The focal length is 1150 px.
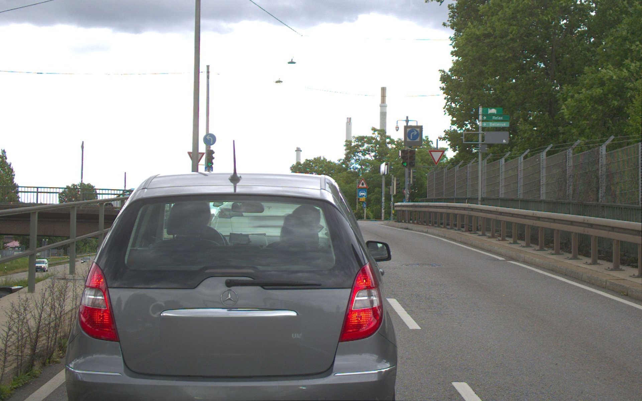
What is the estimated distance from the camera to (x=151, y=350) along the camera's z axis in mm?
5730

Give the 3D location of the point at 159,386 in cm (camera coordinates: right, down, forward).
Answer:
(-80, 94, 573)

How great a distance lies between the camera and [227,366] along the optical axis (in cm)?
569

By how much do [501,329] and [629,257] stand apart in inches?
369

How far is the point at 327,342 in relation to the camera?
18.8 feet

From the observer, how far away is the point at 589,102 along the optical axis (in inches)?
1243

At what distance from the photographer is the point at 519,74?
121 feet

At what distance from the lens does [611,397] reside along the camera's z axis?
8.44 metres

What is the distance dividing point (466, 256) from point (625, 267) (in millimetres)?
6052

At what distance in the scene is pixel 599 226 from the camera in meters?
19.6

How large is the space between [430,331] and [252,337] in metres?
6.29

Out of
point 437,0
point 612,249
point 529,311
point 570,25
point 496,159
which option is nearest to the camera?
point 529,311

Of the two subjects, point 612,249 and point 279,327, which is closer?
point 279,327

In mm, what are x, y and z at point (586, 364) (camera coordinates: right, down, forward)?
(2296, 1435, 9825)

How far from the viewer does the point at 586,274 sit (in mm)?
18237

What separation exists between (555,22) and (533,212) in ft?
45.6

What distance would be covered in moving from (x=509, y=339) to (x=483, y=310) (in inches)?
97.9

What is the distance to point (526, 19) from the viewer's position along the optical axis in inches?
1421

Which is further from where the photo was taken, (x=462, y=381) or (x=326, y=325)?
(x=462, y=381)

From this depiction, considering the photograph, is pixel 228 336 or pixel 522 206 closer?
pixel 228 336

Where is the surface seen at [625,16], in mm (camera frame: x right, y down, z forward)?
(9346, -5440, 34878)

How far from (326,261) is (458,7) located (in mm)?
39774

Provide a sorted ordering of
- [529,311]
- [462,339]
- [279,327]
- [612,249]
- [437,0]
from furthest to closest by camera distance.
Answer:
[437,0]
[612,249]
[529,311]
[462,339]
[279,327]
